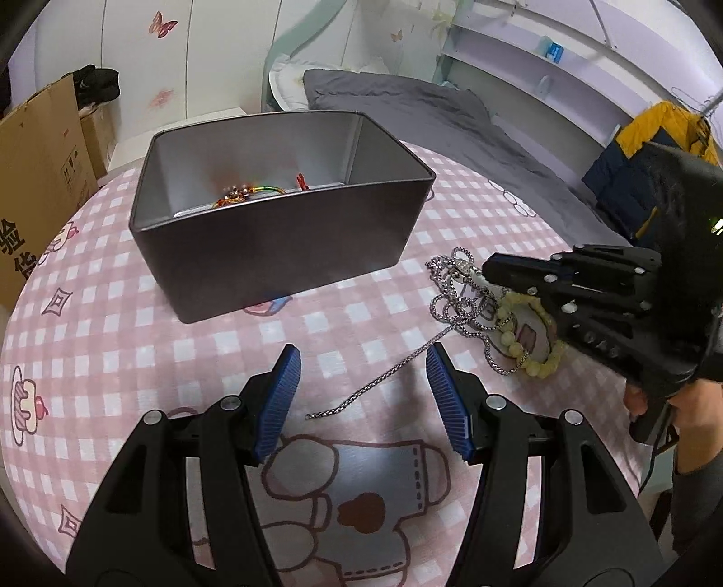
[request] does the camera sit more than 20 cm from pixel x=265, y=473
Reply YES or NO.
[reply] NO
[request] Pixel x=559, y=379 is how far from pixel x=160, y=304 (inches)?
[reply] It's about 10.1 in.
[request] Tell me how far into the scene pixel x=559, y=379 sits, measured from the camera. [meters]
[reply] Looks like 0.150 m.
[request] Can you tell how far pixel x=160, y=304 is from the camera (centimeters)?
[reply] Pixel x=160, y=304 sits about 12.5 cm away.
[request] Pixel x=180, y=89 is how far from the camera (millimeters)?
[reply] Estimated at 795 mm.
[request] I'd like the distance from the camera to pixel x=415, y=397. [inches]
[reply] Depth: 5.1 in.
